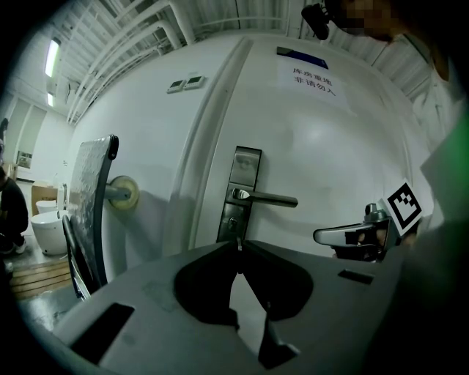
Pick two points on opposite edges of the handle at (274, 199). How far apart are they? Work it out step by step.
Physical span ≈ 13.4 cm
Endpoints: (232, 193), (298, 203)
Apparent span = √((298 - 232)² + (203 - 193)²) = 67 px
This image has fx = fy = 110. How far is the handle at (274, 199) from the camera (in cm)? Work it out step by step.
Distance from the camera = focal length · physical span / apparent span = 110 · 13.4 / 67 = 22.0 cm
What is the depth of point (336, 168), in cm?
25.4
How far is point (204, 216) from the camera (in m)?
0.283
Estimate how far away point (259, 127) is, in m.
0.295
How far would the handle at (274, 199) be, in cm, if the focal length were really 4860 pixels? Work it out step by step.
Distance from the camera = focal length · physical span / apparent span = 4860 · 13.4 / 67 = 972.0 cm
